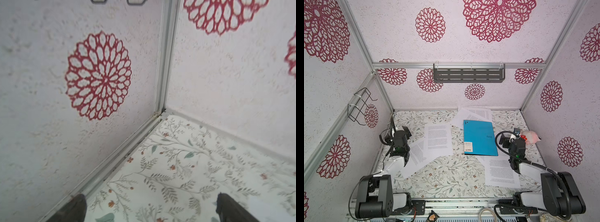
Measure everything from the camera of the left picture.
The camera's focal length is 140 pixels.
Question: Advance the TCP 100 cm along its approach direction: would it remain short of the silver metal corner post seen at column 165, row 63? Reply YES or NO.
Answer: NO.

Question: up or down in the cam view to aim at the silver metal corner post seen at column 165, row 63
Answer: Head up to aim at the silver metal corner post seen at column 165, row 63.

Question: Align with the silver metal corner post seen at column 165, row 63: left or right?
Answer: Right, that's it.

